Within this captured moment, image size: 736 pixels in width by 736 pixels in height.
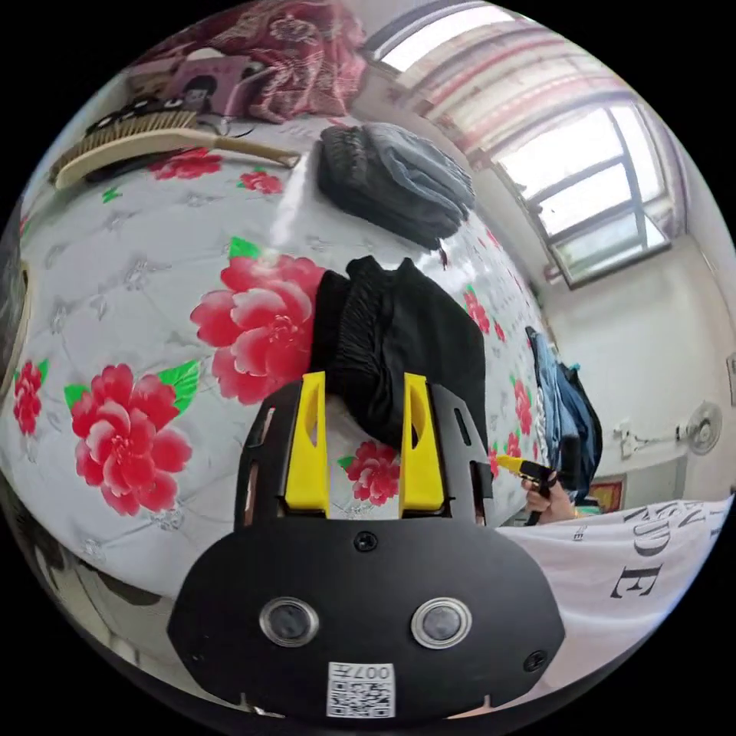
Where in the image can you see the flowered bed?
(138,276)

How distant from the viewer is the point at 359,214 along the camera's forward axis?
359mm

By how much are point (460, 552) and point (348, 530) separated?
31mm

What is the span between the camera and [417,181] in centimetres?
33.5

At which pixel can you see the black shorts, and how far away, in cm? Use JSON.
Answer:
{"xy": [399, 345], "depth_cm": 27.0}

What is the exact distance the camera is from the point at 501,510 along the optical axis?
1.358 feet

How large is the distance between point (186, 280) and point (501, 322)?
0.883m

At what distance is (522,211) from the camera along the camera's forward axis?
1.250m

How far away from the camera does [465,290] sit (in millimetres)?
575

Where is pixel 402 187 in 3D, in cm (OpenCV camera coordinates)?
(6.3, -37.3, 33.6)

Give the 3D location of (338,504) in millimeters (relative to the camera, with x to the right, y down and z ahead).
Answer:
(-35, 141, 204)

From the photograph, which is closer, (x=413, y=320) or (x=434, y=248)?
(x=413, y=320)

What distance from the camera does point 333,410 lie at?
0.769 ft

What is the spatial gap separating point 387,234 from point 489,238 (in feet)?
4.231

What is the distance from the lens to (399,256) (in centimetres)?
40.4

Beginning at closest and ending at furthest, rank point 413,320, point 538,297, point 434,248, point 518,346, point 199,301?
point 199,301
point 413,320
point 434,248
point 518,346
point 538,297

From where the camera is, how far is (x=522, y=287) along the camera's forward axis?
1.448 metres

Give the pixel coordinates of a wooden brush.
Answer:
(153, 138)

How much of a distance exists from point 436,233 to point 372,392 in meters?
0.480

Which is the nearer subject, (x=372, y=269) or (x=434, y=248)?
(x=372, y=269)
